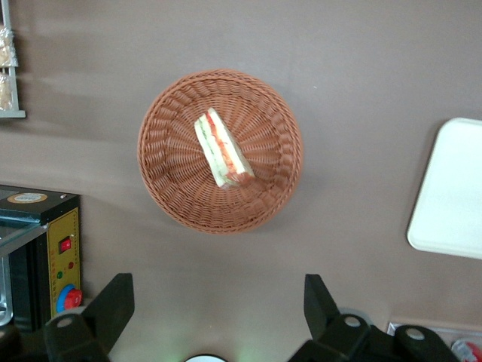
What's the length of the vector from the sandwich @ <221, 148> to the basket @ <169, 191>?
That's roughly 16 cm.

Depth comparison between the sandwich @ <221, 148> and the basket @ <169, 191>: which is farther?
The basket, it's more distant.

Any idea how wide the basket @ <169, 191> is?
Best guess: 29 cm.

